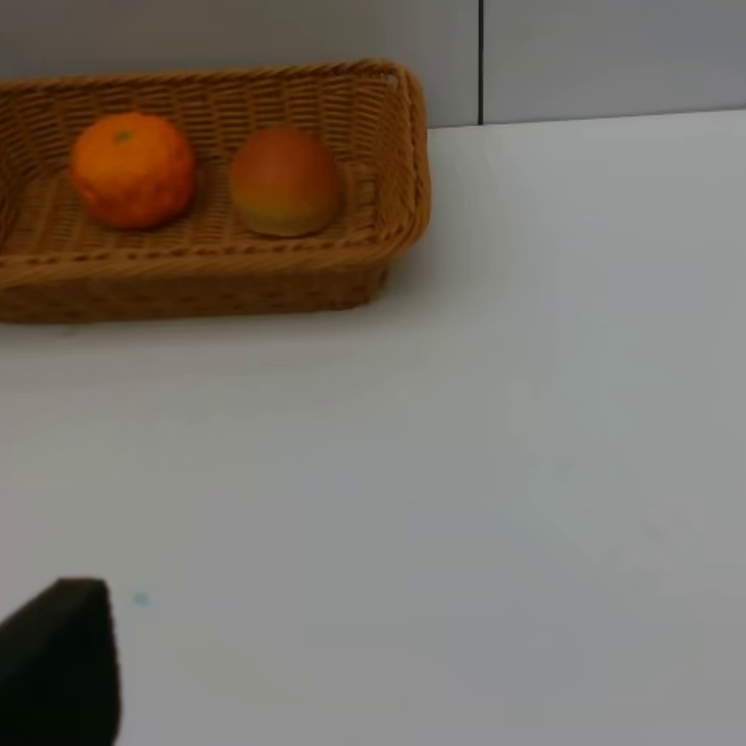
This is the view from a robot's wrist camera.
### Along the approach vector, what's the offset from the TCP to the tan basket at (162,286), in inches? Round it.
Around 16 inches to go.

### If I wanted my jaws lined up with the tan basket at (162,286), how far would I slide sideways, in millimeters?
From here, 138 millimeters left.

